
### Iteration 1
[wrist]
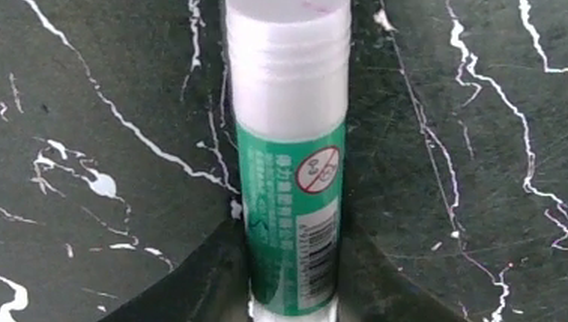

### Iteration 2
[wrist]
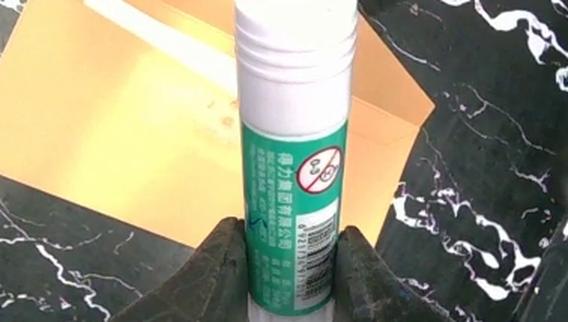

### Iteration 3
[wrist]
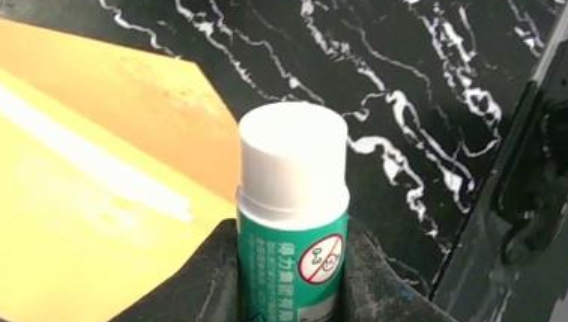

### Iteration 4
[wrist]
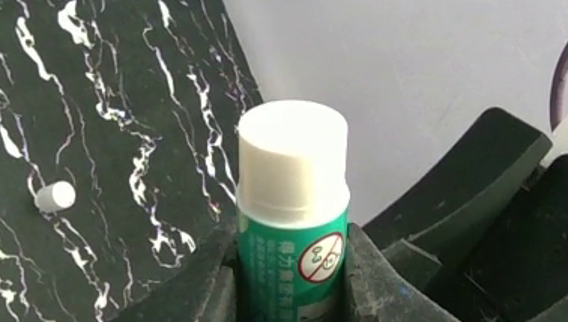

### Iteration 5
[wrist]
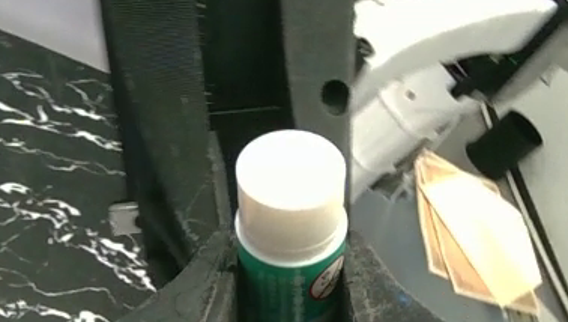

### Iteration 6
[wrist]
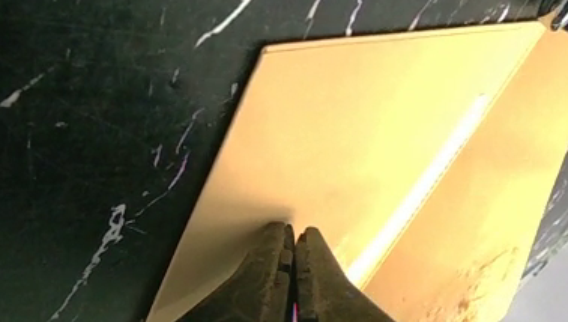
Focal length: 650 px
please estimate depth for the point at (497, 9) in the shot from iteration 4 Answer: Roughly 65.8cm
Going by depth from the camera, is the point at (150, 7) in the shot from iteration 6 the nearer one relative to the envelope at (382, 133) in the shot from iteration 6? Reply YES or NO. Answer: YES
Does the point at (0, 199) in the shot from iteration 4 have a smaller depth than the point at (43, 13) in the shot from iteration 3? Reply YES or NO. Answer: NO
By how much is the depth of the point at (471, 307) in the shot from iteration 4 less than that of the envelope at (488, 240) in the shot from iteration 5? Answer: 84.1cm
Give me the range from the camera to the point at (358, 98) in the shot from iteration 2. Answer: Roughly 36.9cm
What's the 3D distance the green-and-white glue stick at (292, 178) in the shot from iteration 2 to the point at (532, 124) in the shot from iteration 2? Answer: Roughly 33.9cm
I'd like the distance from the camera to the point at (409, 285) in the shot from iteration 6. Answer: Roughly 21.4cm
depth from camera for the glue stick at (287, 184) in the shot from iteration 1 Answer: Roughly 11.4cm
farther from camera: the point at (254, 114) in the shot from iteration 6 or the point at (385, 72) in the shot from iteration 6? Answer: The point at (385, 72) in the shot from iteration 6
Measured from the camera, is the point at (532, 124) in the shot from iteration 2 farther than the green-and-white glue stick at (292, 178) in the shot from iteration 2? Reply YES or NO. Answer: YES
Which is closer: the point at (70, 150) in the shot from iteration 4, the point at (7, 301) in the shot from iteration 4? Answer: The point at (7, 301) in the shot from iteration 4
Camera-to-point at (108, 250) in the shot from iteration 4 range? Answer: Roughly 53.6cm
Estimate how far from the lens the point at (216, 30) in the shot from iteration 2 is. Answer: Roughly 34.3cm
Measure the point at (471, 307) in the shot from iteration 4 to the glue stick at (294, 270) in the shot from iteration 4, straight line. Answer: Roughly 10.0cm
